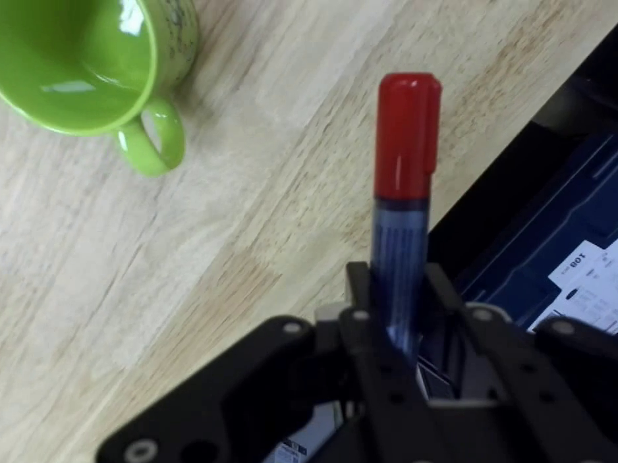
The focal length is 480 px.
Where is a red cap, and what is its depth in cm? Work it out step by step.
Position in the image: (410, 89)
Edge pixels: (403, 199), (411, 73)
Span in pixels = √((411 − 403)² + (199 − 73)²) = 126 px
Real span ≈ 3.7 cm
Depth = focal length × real span / span in pixels = 480 × 3.7 / 126 = 14.1 cm
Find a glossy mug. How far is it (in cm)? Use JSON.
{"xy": [83, 60], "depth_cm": 29.9}
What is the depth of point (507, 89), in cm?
32.1
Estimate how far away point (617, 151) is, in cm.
57.8
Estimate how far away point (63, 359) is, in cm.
42.4
